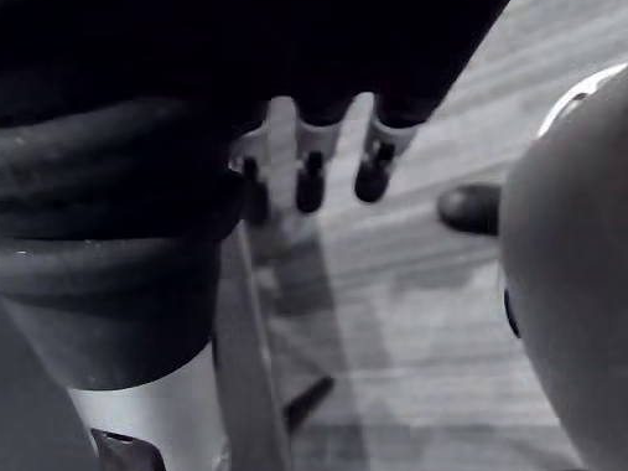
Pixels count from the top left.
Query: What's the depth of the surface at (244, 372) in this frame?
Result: 40.8 cm.
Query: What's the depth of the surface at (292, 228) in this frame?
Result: 66.5 cm.
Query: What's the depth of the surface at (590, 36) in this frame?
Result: 49.4 cm.
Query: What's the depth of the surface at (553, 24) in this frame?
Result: 50.8 cm.
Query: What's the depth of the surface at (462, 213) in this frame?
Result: 54.4 cm.
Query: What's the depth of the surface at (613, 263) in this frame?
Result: 13.5 cm.
